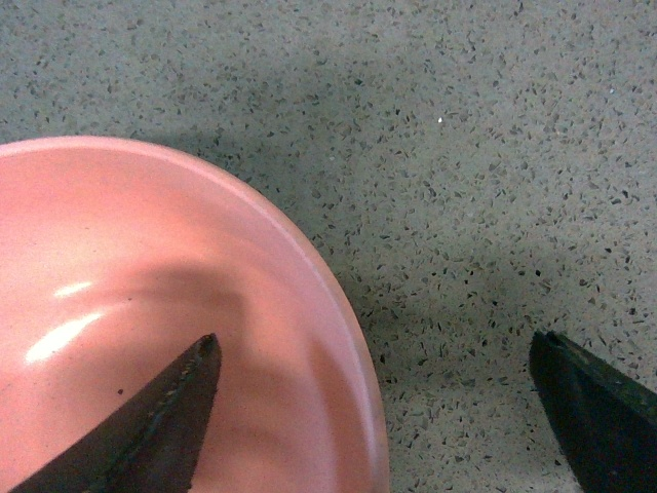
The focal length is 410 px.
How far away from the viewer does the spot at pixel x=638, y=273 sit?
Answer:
About 13.3 cm from the camera.
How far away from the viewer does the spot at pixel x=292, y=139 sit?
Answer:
About 15.2 cm from the camera.
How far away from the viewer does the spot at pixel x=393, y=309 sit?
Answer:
About 13.5 cm from the camera.
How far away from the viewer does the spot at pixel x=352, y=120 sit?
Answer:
About 15.3 cm from the camera.
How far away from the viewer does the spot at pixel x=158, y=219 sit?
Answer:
About 11.5 cm from the camera.
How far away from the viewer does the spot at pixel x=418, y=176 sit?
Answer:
About 14.5 cm from the camera.
